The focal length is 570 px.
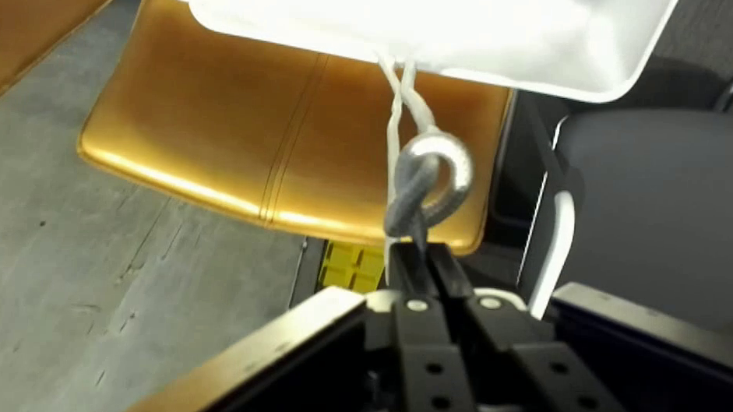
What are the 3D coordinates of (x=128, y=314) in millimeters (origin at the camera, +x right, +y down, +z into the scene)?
(-203, 93, 473)

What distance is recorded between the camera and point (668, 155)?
39.50 inches

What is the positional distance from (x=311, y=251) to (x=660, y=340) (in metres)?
0.48

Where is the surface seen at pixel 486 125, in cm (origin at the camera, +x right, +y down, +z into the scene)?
(11.3, -7.7, 55.4)

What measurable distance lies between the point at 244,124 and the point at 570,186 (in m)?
0.70

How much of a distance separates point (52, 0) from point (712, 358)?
605mm

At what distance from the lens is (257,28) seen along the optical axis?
507 millimetres

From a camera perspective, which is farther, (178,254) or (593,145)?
(593,145)

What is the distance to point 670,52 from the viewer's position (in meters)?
1.36

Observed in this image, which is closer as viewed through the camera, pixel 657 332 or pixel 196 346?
pixel 657 332

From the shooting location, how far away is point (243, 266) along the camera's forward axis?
0.55 metres

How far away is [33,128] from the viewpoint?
2.128 feet

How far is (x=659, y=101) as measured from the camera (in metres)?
1.43

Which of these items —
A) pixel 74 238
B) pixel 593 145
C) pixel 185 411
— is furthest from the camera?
pixel 593 145

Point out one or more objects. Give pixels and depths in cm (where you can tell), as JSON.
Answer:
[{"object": "grey chair", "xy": [668, 199], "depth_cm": 104.8}, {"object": "white rope", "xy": [419, 107]}]

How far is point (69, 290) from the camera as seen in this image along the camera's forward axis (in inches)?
18.88

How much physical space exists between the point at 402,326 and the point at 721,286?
1.24 meters

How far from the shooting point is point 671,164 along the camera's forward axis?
101.1 cm
